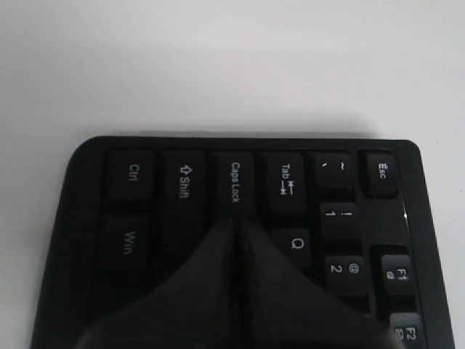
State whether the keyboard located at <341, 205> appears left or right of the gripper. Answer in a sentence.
In the photo, the keyboard located at <341, 205> is found to the right of the gripper.
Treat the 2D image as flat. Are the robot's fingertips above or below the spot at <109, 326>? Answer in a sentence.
The robot's fingertips appear above the spot at <109, 326> in the 2D image.
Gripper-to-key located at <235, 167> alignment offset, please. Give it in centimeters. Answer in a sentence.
The alignment correction needed for the key located at <235, 167> in the gripper frame is 0.0 cm left and 2.4 cm up.
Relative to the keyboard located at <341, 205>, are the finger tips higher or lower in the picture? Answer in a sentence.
In the picture, the finger tips appear lower than the keyboard located at <341, 205>.
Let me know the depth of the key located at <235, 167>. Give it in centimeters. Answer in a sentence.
The key located at <235, 167> appears at a camera distance of 13.5 cm.
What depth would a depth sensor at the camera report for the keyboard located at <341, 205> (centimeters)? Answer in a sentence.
Relative to the camera, the keyboard located at <341, 205> sits at a depth of 13.4 cm.
